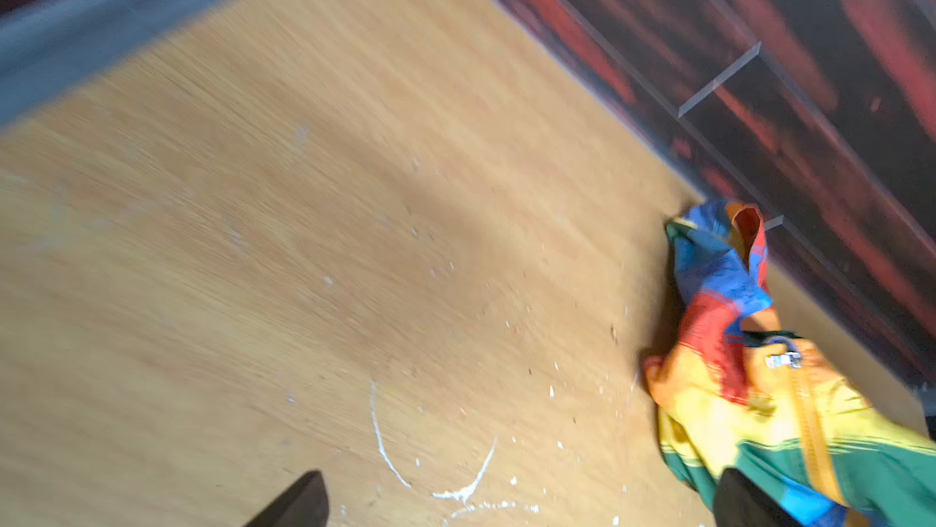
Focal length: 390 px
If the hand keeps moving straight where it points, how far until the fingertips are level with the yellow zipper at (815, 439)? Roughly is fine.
16 cm
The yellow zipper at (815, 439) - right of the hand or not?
yes
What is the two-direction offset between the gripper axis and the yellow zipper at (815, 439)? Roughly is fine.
right 25 cm; down 17 cm
